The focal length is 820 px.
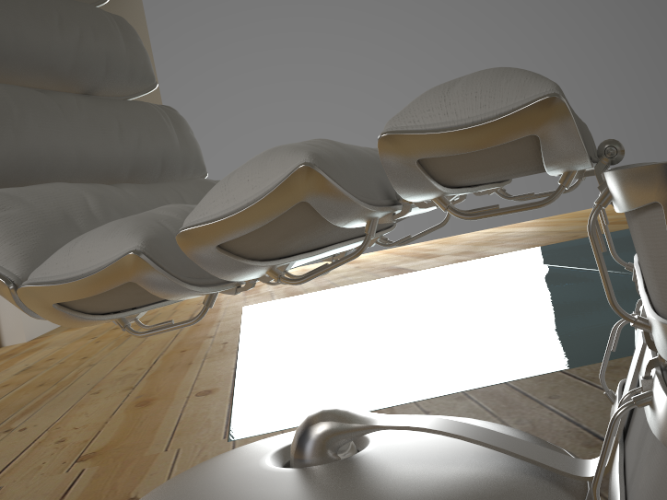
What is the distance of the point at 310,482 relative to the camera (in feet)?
2.60

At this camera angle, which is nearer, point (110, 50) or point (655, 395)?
point (655, 395)

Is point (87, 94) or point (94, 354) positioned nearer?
point (87, 94)

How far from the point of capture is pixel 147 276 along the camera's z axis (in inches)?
24.6

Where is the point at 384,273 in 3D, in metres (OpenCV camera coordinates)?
(0.25, 0.11, 4.05)

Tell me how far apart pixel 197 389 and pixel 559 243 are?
241 centimetres

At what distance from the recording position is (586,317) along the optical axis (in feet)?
5.75

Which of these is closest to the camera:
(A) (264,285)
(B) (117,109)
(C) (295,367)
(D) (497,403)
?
(B) (117,109)

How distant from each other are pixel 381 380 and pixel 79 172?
0.78 m

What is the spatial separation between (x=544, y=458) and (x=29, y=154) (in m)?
0.59

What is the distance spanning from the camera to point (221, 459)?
3.14ft

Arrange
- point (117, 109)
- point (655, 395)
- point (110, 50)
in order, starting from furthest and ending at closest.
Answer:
point (110, 50), point (117, 109), point (655, 395)

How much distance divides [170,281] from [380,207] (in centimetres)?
17

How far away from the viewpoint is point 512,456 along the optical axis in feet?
2.61

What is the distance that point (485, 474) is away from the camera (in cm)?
77

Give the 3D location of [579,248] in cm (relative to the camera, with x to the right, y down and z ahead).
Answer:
(100, -1, 335)

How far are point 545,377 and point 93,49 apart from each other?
32.7 inches

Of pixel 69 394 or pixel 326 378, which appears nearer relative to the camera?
pixel 326 378

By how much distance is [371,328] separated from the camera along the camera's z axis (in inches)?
86.8

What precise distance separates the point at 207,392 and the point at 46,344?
2232 mm

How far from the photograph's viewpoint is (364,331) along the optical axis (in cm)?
216

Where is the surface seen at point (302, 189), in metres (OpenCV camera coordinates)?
(-0.02, -0.04, 0.57)

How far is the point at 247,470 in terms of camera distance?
34.0 inches
